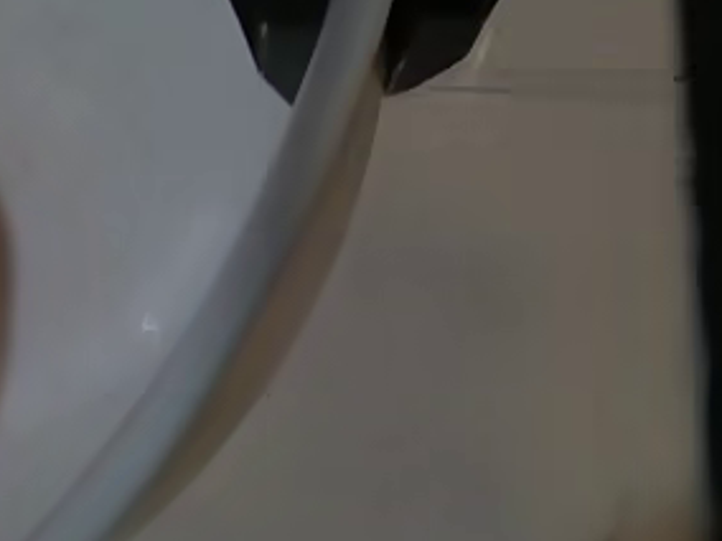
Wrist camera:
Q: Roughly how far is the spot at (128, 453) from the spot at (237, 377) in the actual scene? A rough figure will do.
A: Approximately 1 cm
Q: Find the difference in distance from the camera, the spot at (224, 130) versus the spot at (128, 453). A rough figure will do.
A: Approximately 5 cm
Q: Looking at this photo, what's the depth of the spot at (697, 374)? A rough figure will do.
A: Approximately 86 cm
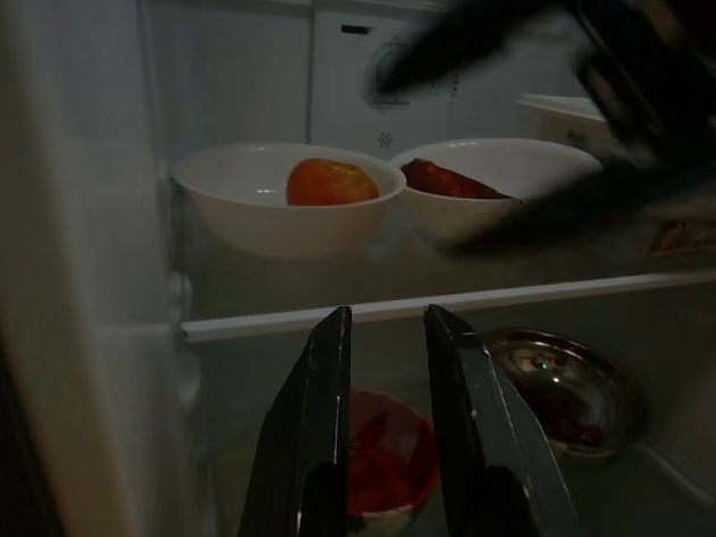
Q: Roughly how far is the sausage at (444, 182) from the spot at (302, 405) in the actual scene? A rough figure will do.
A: Approximately 33 cm
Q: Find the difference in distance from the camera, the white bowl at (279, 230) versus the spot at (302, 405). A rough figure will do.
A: Approximately 21 cm
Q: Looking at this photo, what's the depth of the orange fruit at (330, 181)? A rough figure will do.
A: Approximately 31 cm
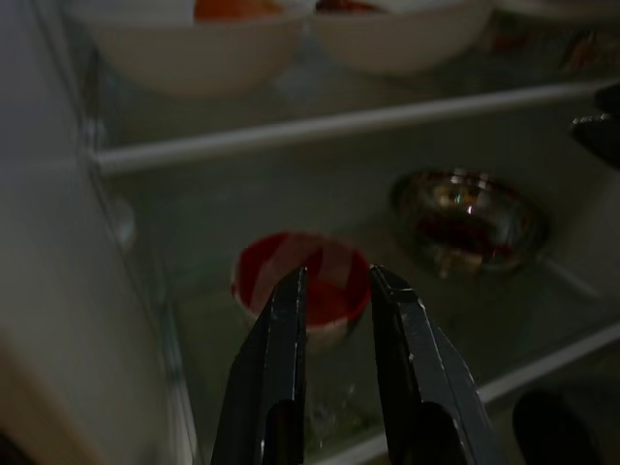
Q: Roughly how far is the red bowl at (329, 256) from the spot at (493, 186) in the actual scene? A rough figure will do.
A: Approximately 23 cm
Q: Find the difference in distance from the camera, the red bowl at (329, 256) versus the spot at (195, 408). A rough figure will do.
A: Approximately 6 cm
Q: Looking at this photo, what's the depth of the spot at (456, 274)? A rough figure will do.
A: Approximately 40 cm
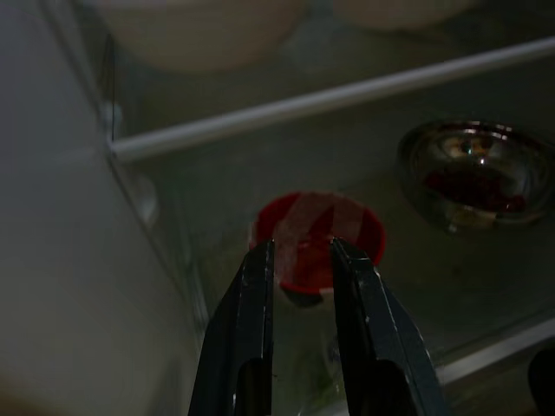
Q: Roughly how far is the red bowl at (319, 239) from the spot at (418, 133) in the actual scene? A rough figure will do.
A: Approximately 18 cm
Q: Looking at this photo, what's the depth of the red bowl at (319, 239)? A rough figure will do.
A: Approximately 37 cm
